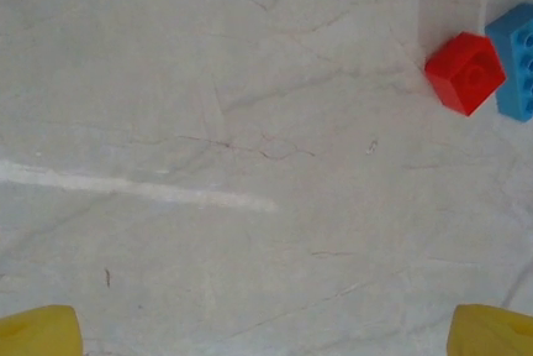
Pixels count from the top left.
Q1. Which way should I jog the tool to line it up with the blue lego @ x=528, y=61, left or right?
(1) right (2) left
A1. 1

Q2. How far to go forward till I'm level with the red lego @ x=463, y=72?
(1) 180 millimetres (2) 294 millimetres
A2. 1

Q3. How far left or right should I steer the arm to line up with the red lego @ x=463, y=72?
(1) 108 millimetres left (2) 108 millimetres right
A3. 2

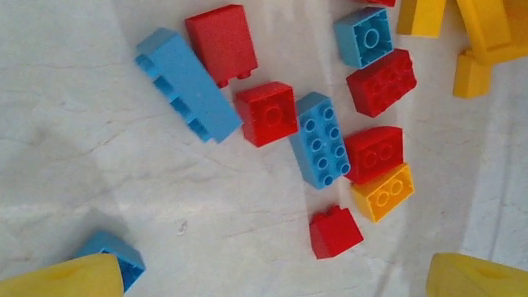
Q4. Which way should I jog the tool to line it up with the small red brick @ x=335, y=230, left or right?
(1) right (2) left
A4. 1

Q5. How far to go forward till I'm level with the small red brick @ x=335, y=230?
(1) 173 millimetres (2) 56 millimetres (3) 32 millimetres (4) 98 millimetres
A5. 1

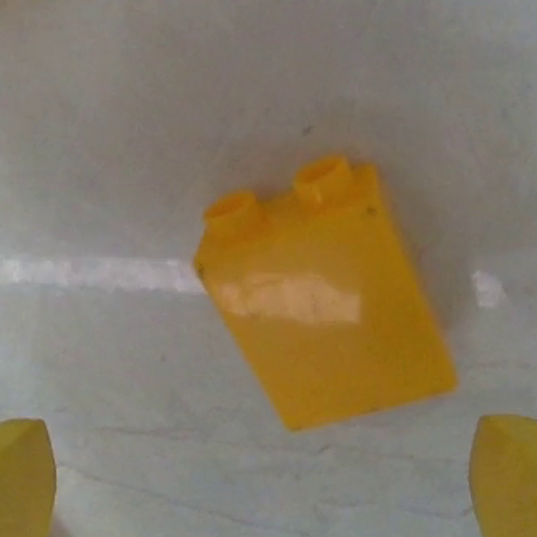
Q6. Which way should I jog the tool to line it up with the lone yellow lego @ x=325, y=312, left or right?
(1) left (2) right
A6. 2

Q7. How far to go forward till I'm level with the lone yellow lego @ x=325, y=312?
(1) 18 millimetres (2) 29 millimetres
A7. 1

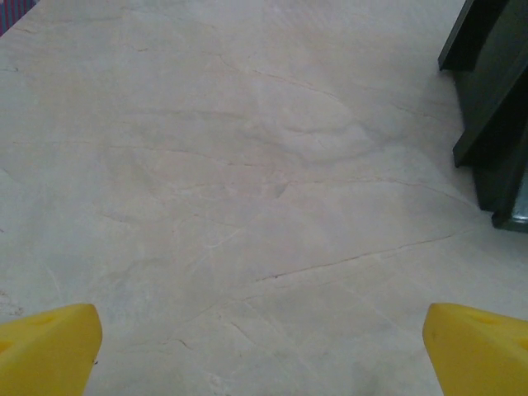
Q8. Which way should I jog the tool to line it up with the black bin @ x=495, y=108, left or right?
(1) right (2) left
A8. 1

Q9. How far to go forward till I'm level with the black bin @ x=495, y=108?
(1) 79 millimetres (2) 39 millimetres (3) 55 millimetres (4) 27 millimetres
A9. 1

